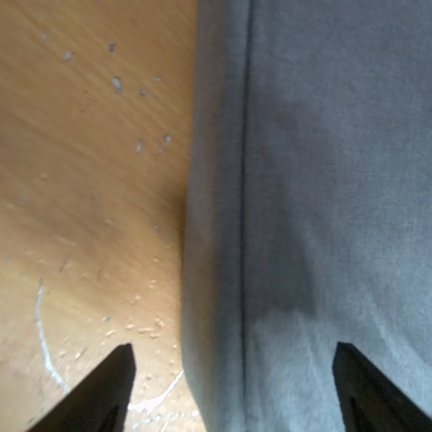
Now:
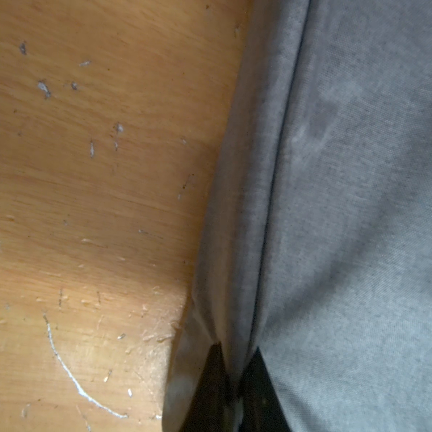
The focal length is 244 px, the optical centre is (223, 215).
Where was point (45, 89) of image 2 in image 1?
[117, 85]
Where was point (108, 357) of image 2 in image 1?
[86, 335]
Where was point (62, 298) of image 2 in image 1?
[65, 266]
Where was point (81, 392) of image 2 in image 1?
[47, 364]
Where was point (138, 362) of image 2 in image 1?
[114, 347]
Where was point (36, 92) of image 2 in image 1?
[109, 84]
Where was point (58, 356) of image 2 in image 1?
[39, 322]
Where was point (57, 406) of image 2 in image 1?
[17, 374]
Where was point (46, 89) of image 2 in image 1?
[118, 86]
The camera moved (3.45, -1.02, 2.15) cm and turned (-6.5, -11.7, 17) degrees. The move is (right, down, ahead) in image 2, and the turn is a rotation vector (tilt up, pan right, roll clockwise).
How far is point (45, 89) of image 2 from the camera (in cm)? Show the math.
Same point in image 1: (117, 85)
Lens distortion: small, but non-square pixels can throw off triangulation
Depth by eye ≈ 11.5 cm
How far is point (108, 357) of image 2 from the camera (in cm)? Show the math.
Same point in image 1: (86, 335)
Lens distortion: small, but non-square pixels can throw off triangulation
Depth by eye ≈ 13.1 cm
